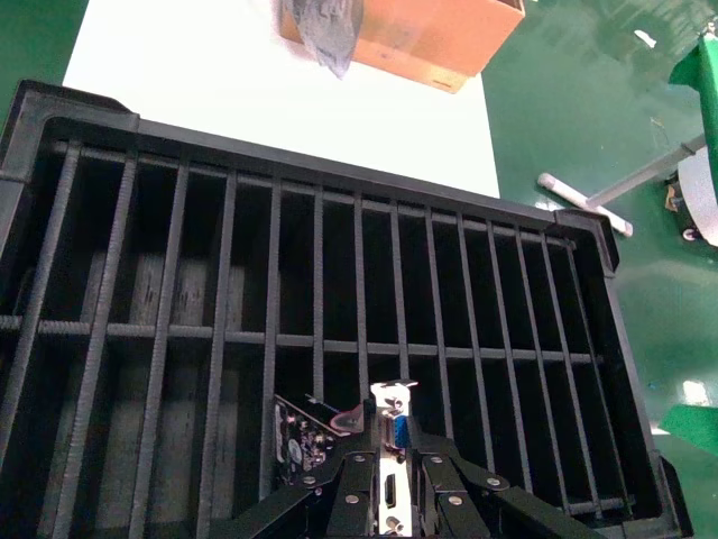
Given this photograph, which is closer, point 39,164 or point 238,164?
point 39,164

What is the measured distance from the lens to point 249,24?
60.9cm

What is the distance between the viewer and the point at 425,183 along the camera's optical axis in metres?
0.448

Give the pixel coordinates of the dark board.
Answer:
(301, 441)

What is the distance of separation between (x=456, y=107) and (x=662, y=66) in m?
2.882

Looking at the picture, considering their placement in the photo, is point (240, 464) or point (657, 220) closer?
point (240, 464)

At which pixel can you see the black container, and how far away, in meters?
(136, 135), 0.339 meters

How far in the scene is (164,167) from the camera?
0.363 m

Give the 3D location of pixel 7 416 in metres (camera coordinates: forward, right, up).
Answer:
(0.260, -0.212, -0.086)

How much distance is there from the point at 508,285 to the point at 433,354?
0.485 ft

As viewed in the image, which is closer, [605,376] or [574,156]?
[605,376]

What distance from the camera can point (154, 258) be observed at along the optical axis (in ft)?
1.475

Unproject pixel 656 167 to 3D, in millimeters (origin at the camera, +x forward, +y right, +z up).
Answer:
(1618, 1099, 388)

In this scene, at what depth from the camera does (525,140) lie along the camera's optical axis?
1938 millimetres

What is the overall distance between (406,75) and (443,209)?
13.03 inches

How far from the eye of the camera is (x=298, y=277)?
0.429 m

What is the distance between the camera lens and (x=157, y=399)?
30.4 centimetres

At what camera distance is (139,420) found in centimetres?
39.5

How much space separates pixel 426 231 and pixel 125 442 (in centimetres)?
34.4
